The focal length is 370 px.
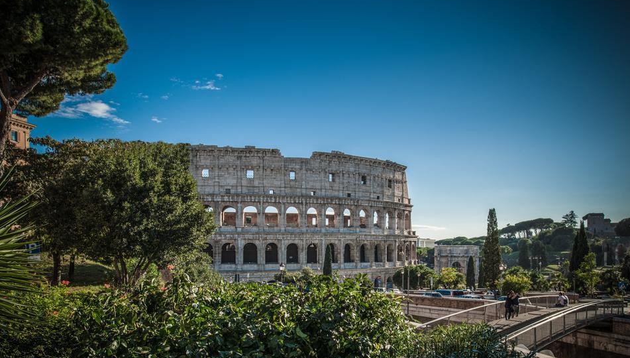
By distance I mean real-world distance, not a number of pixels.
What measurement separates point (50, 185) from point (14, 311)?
12.0 m

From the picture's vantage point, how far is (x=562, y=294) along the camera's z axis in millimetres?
21169

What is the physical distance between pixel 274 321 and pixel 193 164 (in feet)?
121

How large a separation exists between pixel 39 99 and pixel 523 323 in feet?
82.7

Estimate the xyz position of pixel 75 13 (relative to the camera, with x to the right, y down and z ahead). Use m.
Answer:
(-10.09, -6.97, 15.84)

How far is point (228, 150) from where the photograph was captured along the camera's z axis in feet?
134

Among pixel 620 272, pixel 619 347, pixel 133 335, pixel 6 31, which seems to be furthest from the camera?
pixel 620 272

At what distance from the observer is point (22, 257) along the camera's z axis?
7.16 meters

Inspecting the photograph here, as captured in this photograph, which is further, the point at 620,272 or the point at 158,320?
the point at 620,272

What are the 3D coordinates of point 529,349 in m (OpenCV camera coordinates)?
(6.66, 5.27, 11.42)

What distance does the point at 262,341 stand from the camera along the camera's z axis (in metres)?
5.73

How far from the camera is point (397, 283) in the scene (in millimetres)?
43841

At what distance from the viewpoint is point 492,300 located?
74.7 feet

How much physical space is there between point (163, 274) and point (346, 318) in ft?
66.8

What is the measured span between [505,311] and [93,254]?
18.0 m

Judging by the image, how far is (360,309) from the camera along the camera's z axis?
6778 mm

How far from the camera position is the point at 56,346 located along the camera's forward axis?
6150 mm

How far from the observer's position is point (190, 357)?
5059mm

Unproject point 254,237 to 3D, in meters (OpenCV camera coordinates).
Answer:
(-6.47, 6.24, 39.89)

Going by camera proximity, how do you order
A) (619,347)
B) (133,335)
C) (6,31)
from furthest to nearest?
(619,347) → (6,31) → (133,335)

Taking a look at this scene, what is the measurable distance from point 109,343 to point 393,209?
148 feet

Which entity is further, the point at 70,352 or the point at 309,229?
the point at 309,229
